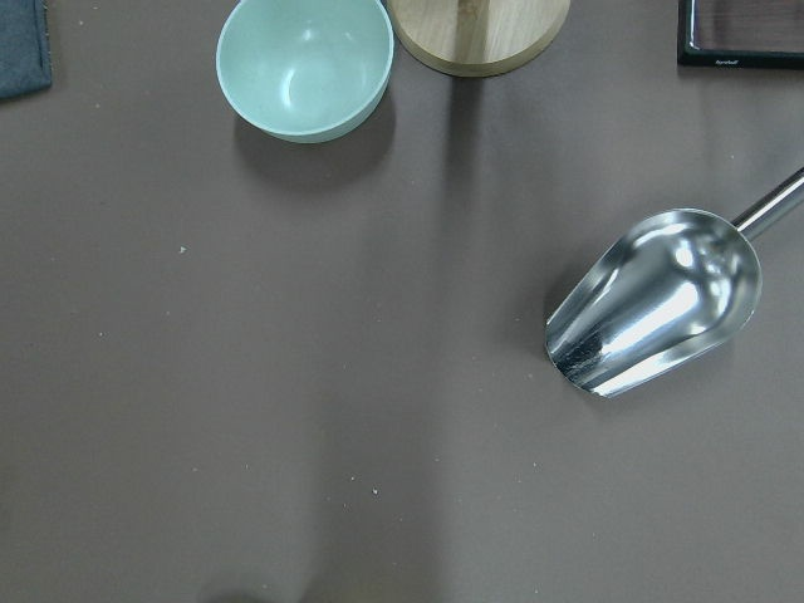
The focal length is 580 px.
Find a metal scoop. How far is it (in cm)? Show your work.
Position in the image: (673, 288)
Edges: (653, 216), (717, 344)
Apparent span = √((717 - 653)² + (344 - 216)²) = 143 px
True span ≈ 9.7 cm
Distance from the camera = focal length × true span / apparent span = 580 × 9.7 / 143 = 39.3 cm
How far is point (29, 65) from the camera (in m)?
0.511
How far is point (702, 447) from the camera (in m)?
0.411
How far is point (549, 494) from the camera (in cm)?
41.7
